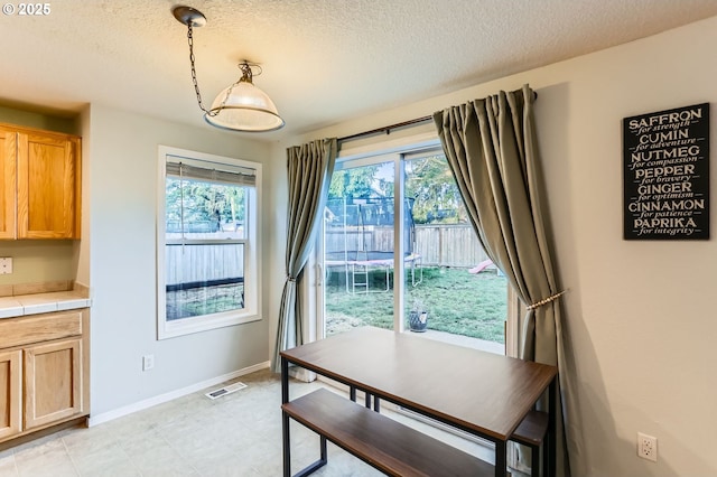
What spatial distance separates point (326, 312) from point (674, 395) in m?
2.53

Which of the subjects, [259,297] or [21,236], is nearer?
[21,236]

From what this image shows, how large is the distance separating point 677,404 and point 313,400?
71.8 inches

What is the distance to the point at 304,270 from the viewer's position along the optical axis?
3.38 meters

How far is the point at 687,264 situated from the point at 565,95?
104 cm

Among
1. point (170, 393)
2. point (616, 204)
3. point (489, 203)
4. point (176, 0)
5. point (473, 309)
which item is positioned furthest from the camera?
point (170, 393)

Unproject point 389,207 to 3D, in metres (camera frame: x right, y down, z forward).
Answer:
(0.26, -0.26, 2.88)

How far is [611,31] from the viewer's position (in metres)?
1.65

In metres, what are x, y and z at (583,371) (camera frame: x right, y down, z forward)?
(1.22, 0.72, 1.87)

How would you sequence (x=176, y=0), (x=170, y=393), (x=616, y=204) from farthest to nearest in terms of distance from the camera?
(x=170, y=393) > (x=616, y=204) > (x=176, y=0)

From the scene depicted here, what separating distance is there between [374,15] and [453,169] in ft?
3.39

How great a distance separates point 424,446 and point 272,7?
6.86ft

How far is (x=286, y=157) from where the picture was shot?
11.6ft

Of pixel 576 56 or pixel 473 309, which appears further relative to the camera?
pixel 473 309

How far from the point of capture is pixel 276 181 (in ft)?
11.9

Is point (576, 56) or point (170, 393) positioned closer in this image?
point (576, 56)

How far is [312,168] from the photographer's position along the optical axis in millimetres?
3146

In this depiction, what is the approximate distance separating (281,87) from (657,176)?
2167mm

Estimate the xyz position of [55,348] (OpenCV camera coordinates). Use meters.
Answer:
(-2.12, 0.77, 2.41)

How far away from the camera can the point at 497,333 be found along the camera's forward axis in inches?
93.0

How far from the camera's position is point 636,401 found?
1.72 meters

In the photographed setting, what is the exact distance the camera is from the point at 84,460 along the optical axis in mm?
2162

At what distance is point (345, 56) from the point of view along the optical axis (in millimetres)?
1899
